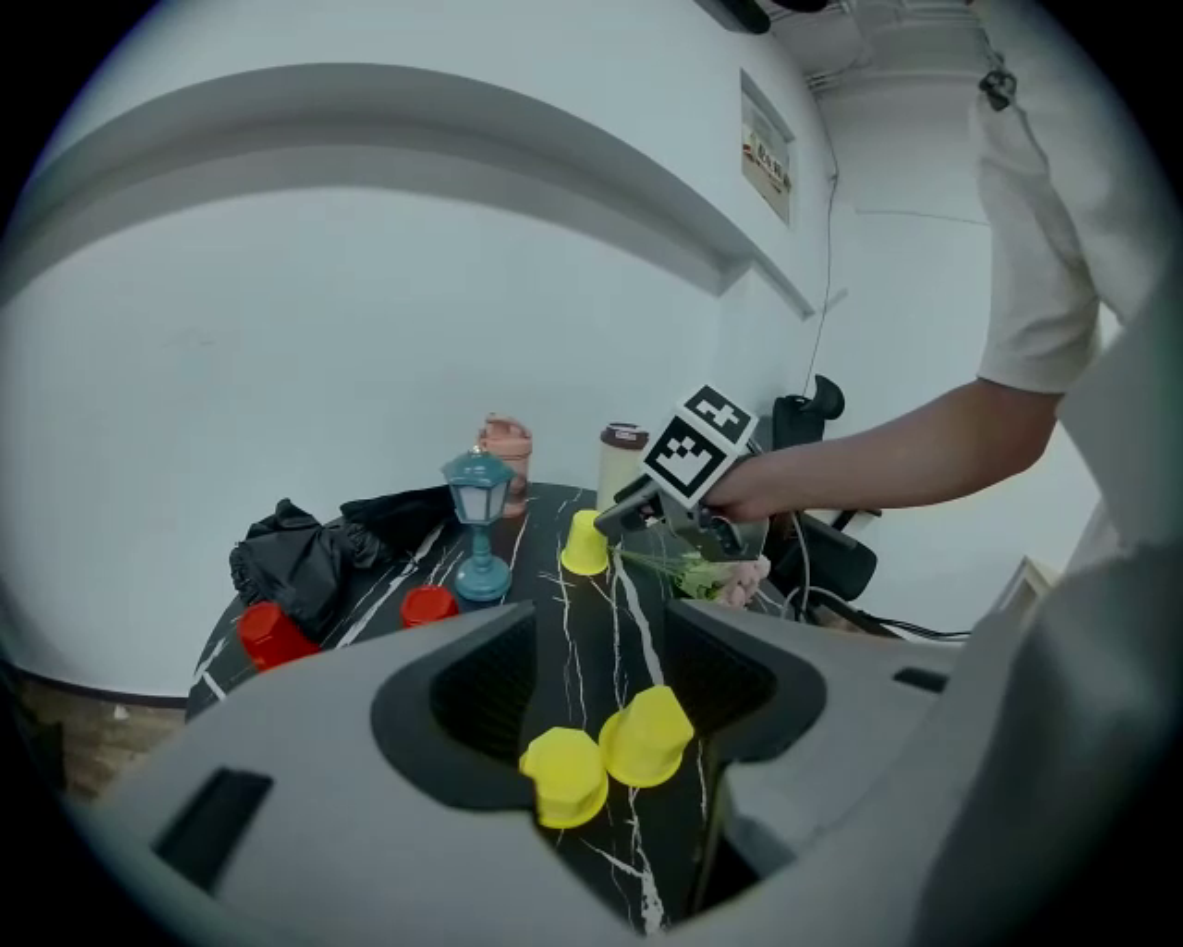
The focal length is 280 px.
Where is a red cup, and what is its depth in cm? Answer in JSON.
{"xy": [429, 603], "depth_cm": 21.6}
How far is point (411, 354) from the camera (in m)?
0.457
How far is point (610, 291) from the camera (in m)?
0.647
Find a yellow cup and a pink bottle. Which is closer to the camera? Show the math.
Yellow cup: pixel (585, 557), depth ≈ 39.3 cm
Pink bottle: pixel (503, 435), depth ≈ 46.7 cm
Depths: 39.3 < 46.7
Closer: yellow cup
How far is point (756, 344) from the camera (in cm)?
92.6
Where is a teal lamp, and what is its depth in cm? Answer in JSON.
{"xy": [477, 478], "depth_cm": 26.9}
